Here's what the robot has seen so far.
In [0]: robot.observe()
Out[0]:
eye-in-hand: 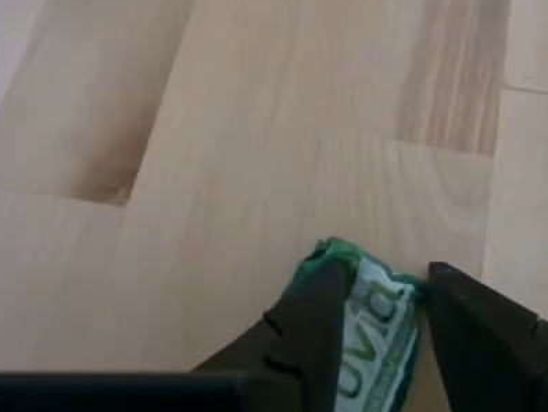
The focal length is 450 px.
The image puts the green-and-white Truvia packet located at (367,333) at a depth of 3.6 inches.
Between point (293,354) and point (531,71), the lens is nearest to point (293,354).
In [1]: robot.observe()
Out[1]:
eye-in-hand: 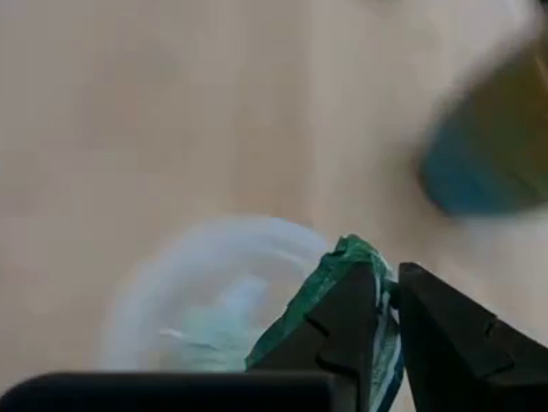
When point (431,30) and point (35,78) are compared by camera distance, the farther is point (431,30).
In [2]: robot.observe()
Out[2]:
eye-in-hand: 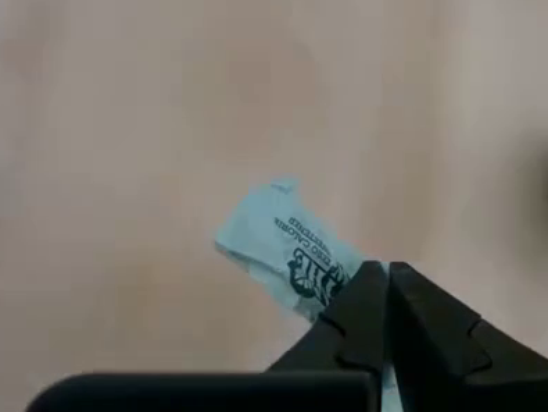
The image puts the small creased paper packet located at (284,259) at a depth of 3.9 inches.
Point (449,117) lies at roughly 9.0 inches from the camera.
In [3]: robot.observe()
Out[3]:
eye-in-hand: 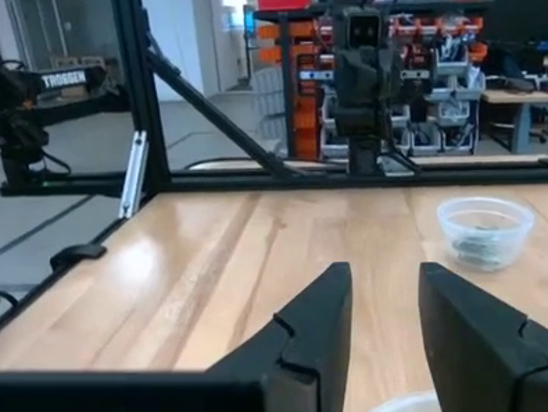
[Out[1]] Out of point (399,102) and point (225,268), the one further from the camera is point (399,102).
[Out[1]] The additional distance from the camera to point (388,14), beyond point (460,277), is 2.4 inches.
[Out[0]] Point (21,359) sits 4.2 inches from the camera.
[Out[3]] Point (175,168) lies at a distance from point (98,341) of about 18.9 inches.
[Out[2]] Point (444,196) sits 8.7 inches from the camera.
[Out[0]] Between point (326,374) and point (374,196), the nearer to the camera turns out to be point (326,374).
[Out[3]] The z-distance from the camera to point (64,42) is 198.8 inches.
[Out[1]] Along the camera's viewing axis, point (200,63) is 9.8 inches out.
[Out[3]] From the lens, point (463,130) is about 86.6 inches away.
